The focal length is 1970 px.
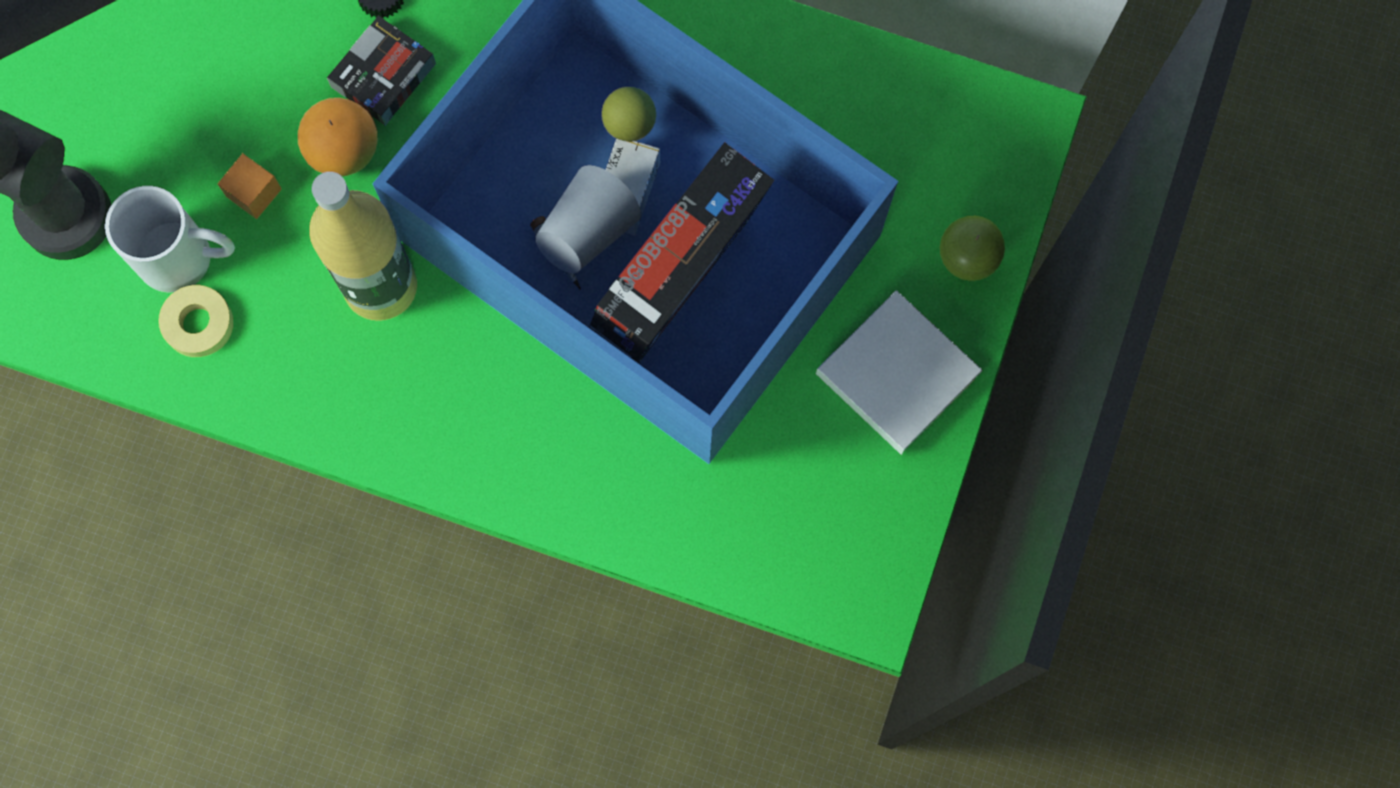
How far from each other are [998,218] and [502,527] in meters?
0.603

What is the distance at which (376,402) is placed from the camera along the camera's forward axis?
6.549 feet

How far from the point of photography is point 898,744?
100.50 inches

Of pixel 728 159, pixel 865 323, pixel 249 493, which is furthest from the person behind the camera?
pixel 249 493

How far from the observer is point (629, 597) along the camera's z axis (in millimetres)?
2704

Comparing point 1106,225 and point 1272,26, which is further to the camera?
point 1272,26

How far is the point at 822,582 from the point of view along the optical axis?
6.426ft

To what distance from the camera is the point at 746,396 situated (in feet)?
6.227

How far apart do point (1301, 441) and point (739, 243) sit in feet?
3.629

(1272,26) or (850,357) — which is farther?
(1272,26)

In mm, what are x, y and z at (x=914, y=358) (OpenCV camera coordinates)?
(217, -36, 1990)

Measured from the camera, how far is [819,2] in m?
2.374

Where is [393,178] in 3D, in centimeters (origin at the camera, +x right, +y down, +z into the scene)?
(-29.3, -20.6, 188.4)

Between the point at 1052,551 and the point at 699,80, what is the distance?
2.137ft

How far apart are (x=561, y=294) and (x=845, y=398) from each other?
12.19 inches

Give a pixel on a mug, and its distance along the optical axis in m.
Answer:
(154, 232), 2.031 m

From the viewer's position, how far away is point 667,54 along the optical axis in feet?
6.437

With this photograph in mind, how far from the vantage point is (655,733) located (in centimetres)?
266.2

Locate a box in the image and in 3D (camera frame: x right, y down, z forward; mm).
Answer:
[680,253], at (-18, -132, 1857)
